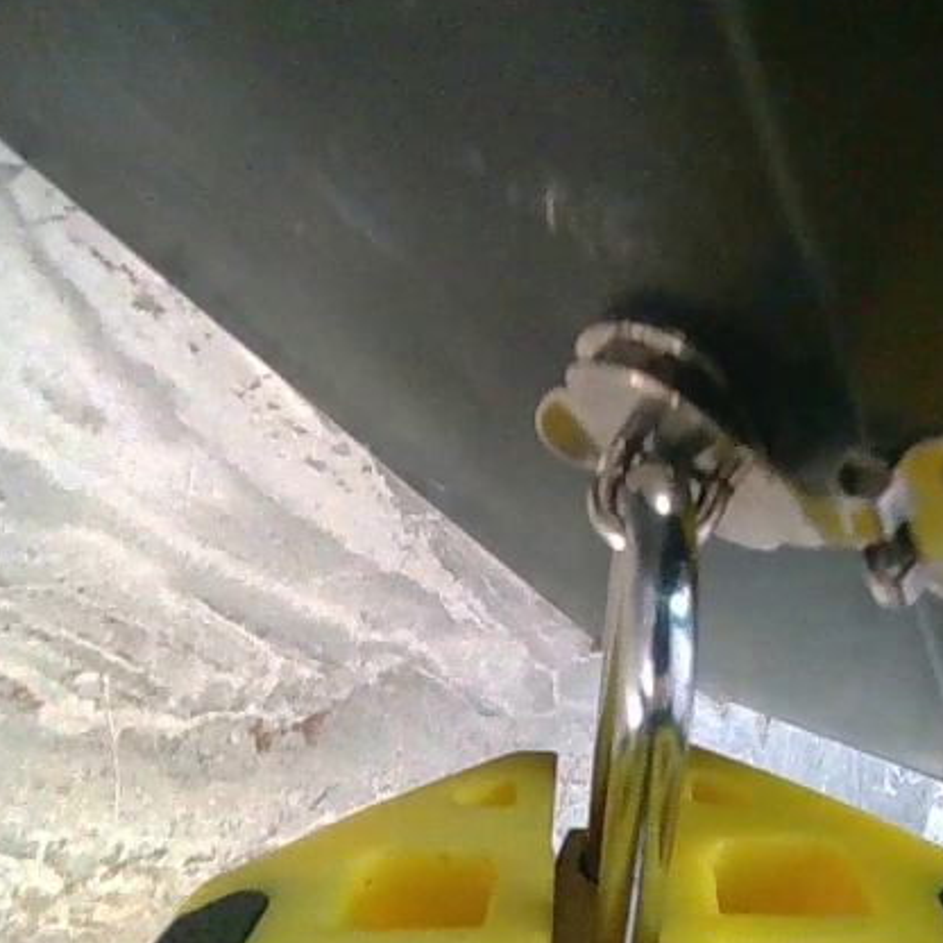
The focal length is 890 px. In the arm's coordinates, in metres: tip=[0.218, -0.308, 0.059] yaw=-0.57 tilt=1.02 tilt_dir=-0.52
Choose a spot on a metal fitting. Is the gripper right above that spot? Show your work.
Metal fitting: at (629, 381)
Going straight down, the gripper lands at: (295, 657)
Offset right in the picture ≈ -0.011 m (as if seen from straight overhead; perspective puts the point's pixel right of the landing spot)
Offset up in the picture ≈ 0.050 m
Picture right, in the arm's axes = (cos(yaw), sin(yaw)) = (cos(-0.57), sin(-0.57)) = (0.842, -0.540)
Picture up, in the arm's axes = (-sin(yaw), cos(yaw)) = (0.540, 0.842)
Move = offset right · picture right + offset up · picture up = -0.011 · (0.842, -0.540) + 0.050 · (0.540, 0.842) = (0.018, 0.048) m
Target = tip + move = (0.218, -0.308) + (0.018, 0.048) = (0.236, -0.260) m
Distance to move = √(0.018² + 0.048²) = 0.051 m
Lined up (within 0.02 m)? 0.051 ≥ 0.02, so no
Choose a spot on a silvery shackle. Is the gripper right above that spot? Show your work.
Silvery shackle: at (644, 642)
Going straight down, the gripper lands at: (295, 657)
Offset right in the picture ≈ -0.016 m (as if seen from straight overhead; perspective puts the point's pixel right of the landing spot)
Offset up in the picture ≈ 0.034 m
Picture right, in the arm's axes = (cos(yaw), sin(yaw)) = (cos(-0.57), sin(-0.57)) = (0.842, -0.540)
Picture up, in the arm's axes = (-sin(yaw), cos(yaw)) = (0.540, 0.842)
Move = offset right · picture right + offset up · picture up = -0.016 · (0.842, -0.540) + 0.034 · (0.540, 0.842) = (0.005, 0.037) m
Target = tip + move = (0.218, -0.308) + (0.005, 0.037) = (0.223, -0.271) m
Distance to move = √(0.005² + 0.037²) = 0.037 m
Lined up (within 0.02 m)? 0.037 ≥ 0.02, so no
